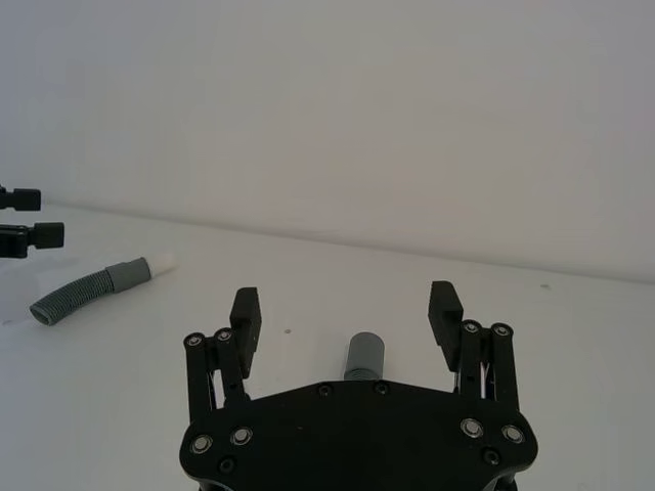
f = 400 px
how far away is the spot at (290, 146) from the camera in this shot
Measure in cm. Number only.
41.7
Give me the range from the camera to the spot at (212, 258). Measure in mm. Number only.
431
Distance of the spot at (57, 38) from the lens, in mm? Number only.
408
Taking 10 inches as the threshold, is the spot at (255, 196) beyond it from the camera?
yes
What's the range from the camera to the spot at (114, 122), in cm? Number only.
45.1
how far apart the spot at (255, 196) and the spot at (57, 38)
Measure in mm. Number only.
254
